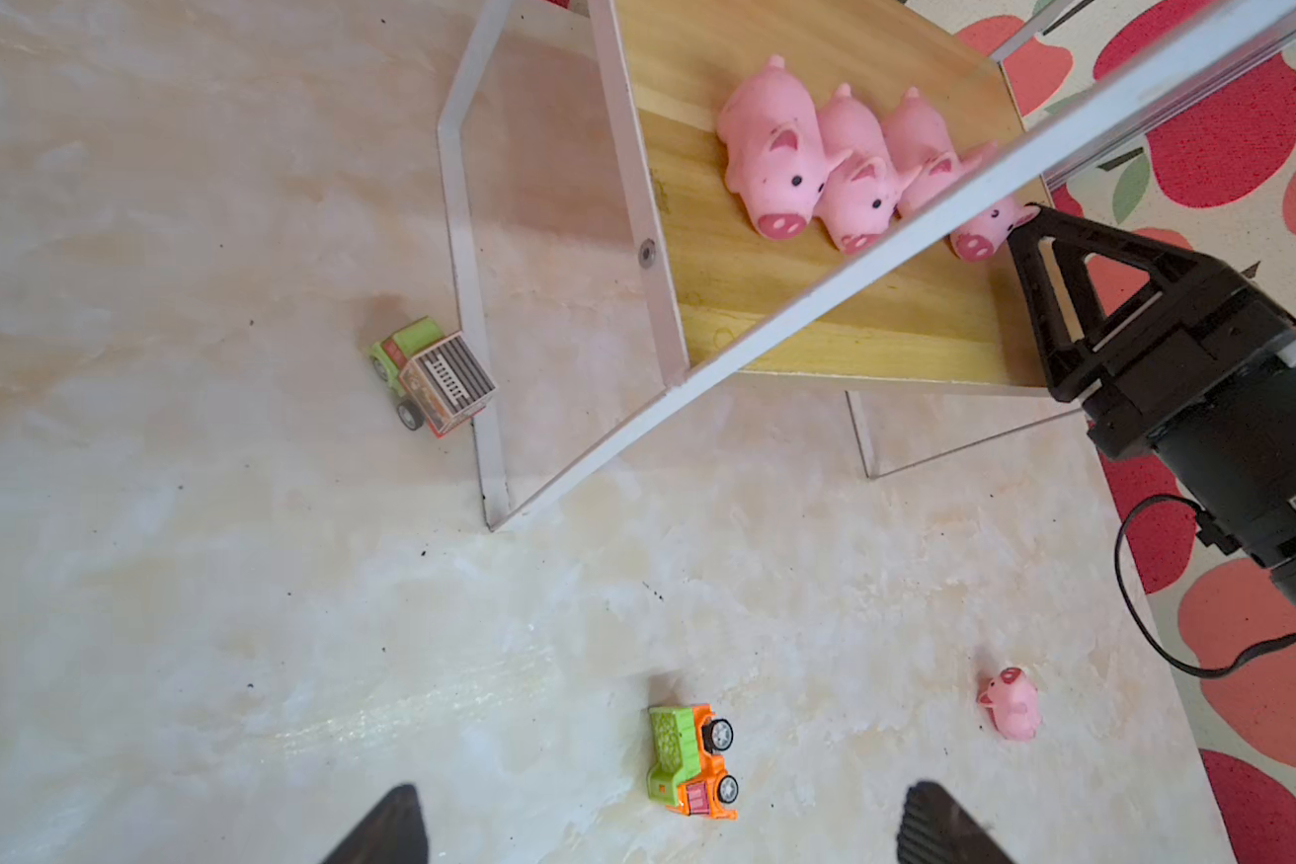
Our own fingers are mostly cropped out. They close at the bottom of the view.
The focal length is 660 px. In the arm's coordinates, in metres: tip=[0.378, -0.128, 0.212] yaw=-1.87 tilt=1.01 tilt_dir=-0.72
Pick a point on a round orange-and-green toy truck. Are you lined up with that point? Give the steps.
Round orange-and-green toy truck: at (691, 782)
Where the gripper would land if it went straight down: (369, 776)
Error right in the image ≈ 0.132 m
Error up in the image ≈ -0.005 m
Image right, in the arm's axes = (cos(yaw), sin(yaw)) = (cos(-1.87), sin(-1.87)) = (-0.295, -0.956)
Image up, in the arm's axes = (-sin(yaw), cos(yaw)) = (0.956, -0.295)
Move = error right × image right + error up × image up = 0.132 × (-0.295, -0.956) + (-0.005) × (0.956, -0.295) = (-0.044, -0.125) m
Goal = tip + move = (0.378, -0.128) + (-0.044, -0.125) = (0.334, -0.253) m
Distance to move = √((-0.044)² + (-0.125)²) = 0.133 m
Lined up (within 0.02 m)? 0.133 ≥ 0.02, so no
